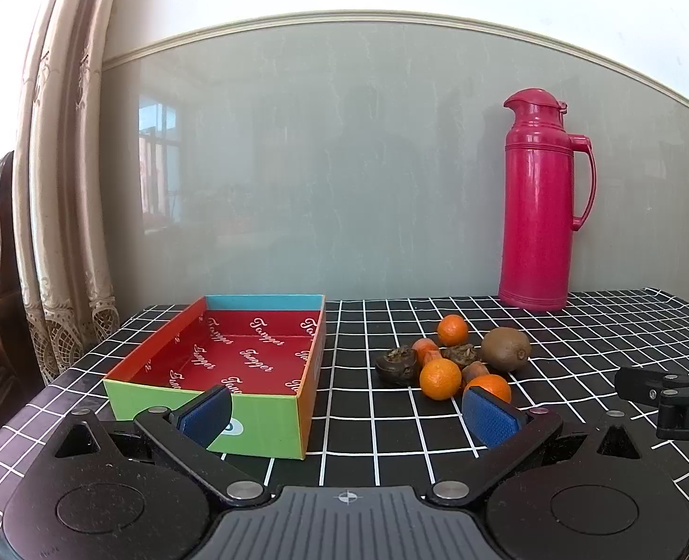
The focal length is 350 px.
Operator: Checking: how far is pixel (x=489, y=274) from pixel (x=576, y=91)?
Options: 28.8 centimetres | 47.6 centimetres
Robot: 47.6 centimetres
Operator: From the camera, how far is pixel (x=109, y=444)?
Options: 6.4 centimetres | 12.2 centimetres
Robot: 6.4 centimetres
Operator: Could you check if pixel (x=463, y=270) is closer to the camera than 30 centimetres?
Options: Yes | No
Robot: No
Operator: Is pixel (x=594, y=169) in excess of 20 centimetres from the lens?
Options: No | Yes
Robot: Yes
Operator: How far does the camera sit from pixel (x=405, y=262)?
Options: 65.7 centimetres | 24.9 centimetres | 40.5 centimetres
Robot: 65.7 centimetres
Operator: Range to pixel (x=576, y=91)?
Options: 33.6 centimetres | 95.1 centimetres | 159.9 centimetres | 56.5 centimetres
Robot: 56.5 centimetres
